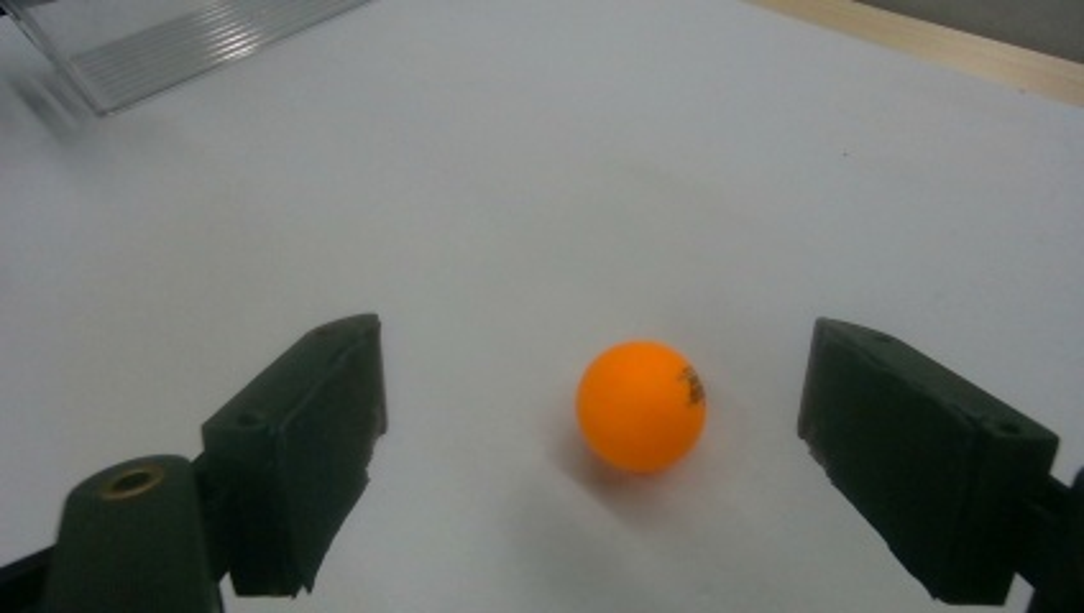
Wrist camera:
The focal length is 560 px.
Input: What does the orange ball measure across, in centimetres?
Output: It measures about 3.7 cm.
